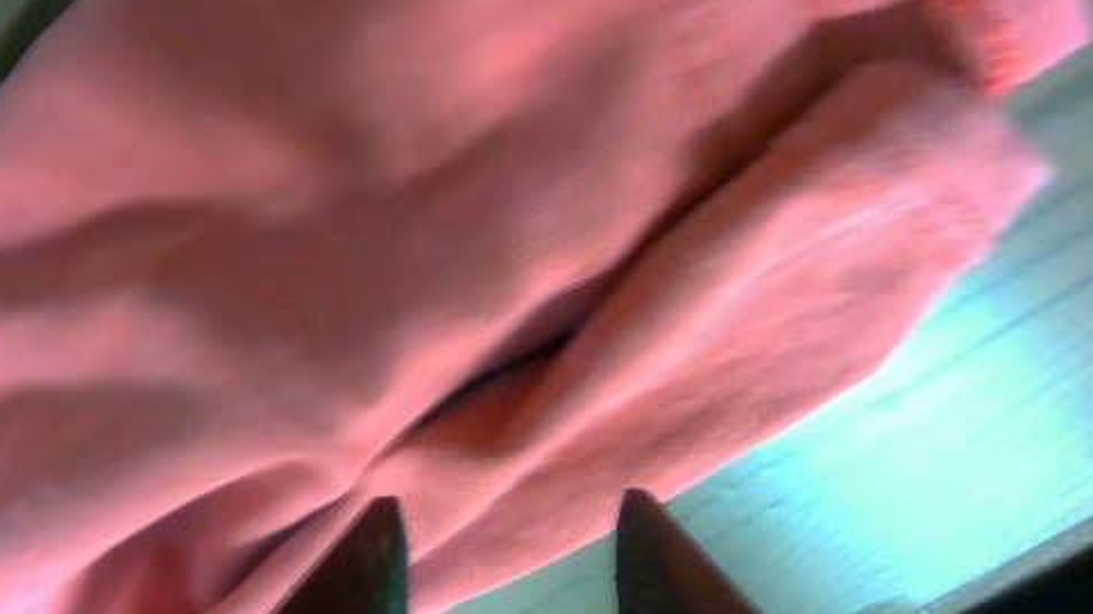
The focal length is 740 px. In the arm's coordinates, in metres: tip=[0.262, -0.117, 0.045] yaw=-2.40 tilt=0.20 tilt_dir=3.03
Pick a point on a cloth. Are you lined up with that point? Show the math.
Cloth: at (475, 180)
Where the gripper would land: (471, 325)
Offset right in the image ≈ 0.001 m
Offset up in the image ≈ 0.028 m
Image right, in the arm's axes = (cos(yaw), sin(yaw)) = (cos(-2.40), sin(-2.40)) = (-0.737, -0.675)
Image up, in the arm's axes = (-sin(yaw), cos(yaw)) = (0.675, -0.737)
Move = offset right × image right + offset up × image up = 0.001 × (-0.737, -0.675) + 0.028 × (0.675, -0.737) = (0.018, -0.021) m
Target = tip + move = (0.262, -0.117) + (0.018, -0.021) = (0.280, -0.138) m
Distance to move = √(0.018² + (-0.021)²) = 0.028 m
Lined up (within 0.02 m)? 0.028 ≥ 0.02, so no
